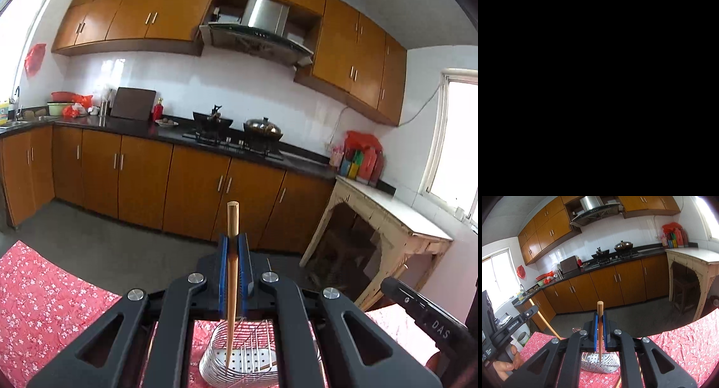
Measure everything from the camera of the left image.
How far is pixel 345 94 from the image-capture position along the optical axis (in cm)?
130.9

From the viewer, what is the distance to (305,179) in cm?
130.4

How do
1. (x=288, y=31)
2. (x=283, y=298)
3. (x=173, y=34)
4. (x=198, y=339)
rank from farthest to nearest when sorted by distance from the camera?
(x=288, y=31) > (x=173, y=34) > (x=198, y=339) > (x=283, y=298)

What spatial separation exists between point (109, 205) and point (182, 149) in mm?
743

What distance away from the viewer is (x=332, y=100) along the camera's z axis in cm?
162.4

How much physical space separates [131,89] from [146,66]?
0.877 feet

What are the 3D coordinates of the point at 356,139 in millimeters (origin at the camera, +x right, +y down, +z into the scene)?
(1167, -536, 1636)

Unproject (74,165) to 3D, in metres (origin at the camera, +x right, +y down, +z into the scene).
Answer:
(-1.279, -0.218, 1.103)

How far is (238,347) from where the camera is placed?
10.06 inches

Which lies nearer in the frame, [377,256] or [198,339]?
[198,339]

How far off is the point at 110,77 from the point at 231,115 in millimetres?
1303

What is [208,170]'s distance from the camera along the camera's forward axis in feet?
4.023

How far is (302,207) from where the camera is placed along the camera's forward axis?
1.395 metres

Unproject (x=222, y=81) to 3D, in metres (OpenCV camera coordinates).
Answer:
(-0.139, -0.988, 1.503)

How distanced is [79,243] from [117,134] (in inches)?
31.02

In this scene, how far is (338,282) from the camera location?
3.835 feet

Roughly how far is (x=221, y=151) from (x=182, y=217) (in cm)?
54.3

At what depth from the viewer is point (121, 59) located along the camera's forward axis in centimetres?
129.9

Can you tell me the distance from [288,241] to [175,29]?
6.172 feet

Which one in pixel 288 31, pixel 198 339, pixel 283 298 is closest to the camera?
pixel 283 298

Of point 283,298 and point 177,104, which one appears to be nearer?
point 283,298

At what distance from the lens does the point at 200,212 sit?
1.341 meters
